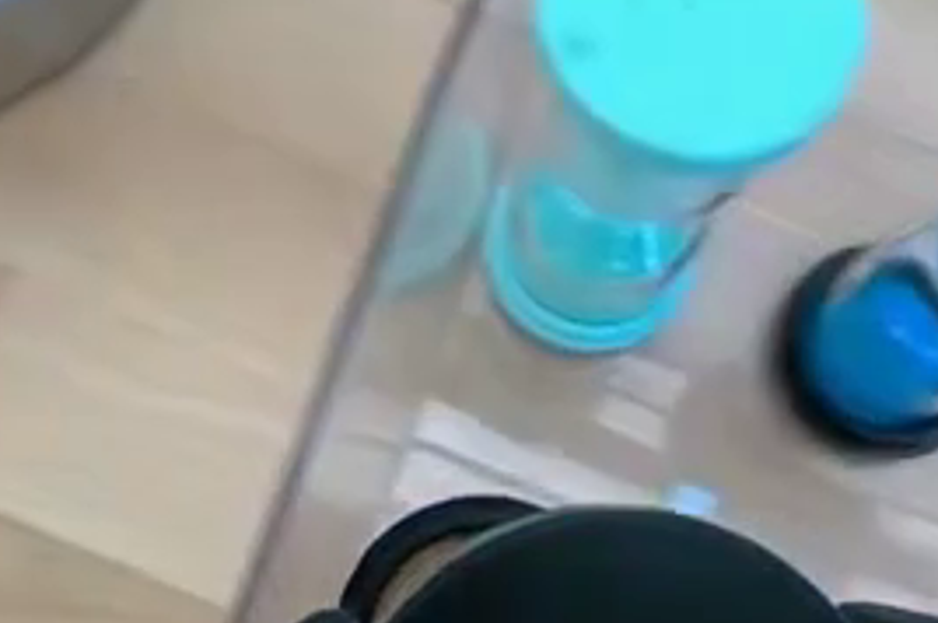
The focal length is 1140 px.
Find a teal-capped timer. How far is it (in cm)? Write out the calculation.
Pixel: (698, 22)
Endpoints: (550, 82), (814, 132)
Size in the image = √((814 − 550)² + (132 − 82)²) = 269 px
Real size ≈ 3.5 cm
Distance = focal length × real size / size in the image = 1140 × 3.5 / 269 = 14.8 cm
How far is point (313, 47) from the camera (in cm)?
24.9
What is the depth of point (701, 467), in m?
0.240
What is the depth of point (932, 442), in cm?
23.6
